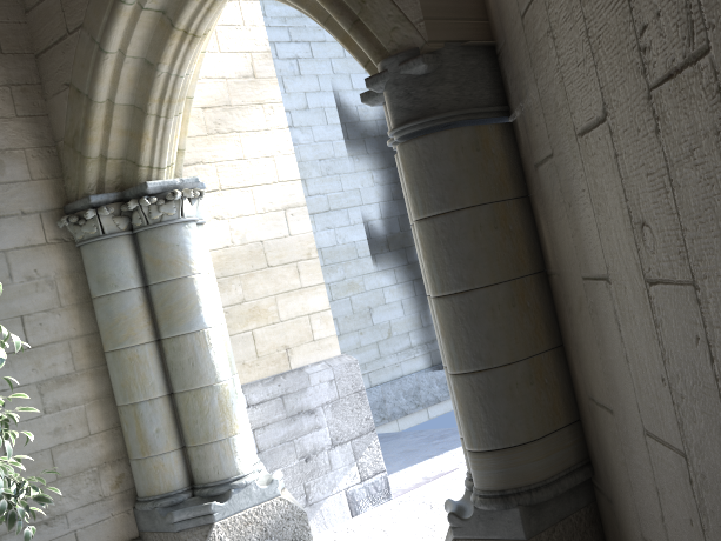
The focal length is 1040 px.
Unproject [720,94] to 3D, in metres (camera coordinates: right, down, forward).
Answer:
(0.48, -0.24, 1.38)

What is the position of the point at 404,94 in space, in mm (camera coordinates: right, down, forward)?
(126, -506, 2998)

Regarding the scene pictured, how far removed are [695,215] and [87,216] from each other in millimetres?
3141

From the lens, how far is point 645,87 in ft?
5.62

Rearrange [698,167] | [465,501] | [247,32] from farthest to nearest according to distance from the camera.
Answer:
[247,32], [465,501], [698,167]

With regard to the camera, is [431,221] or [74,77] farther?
[74,77]

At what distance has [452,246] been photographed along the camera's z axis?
2.98 m

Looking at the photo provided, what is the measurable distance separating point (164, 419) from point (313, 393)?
3.27 feet

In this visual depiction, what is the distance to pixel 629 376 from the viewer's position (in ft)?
7.64

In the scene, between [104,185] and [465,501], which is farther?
[104,185]

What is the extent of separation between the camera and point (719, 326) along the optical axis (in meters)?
1.61

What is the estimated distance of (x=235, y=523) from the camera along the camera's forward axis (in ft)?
14.1

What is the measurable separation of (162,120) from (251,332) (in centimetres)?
120

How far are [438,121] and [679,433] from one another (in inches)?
50.4

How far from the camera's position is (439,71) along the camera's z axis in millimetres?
2974

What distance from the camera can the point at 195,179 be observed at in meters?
4.44

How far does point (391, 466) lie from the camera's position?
6317 mm

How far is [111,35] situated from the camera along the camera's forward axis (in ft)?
13.3

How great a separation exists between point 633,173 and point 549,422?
4.23ft

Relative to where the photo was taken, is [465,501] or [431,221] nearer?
[431,221]

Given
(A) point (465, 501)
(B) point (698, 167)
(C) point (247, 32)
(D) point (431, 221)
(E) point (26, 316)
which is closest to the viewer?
(B) point (698, 167)

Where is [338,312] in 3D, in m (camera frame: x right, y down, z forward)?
(-0.17, 0.32, 8.01)

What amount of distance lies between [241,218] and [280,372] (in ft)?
2.53
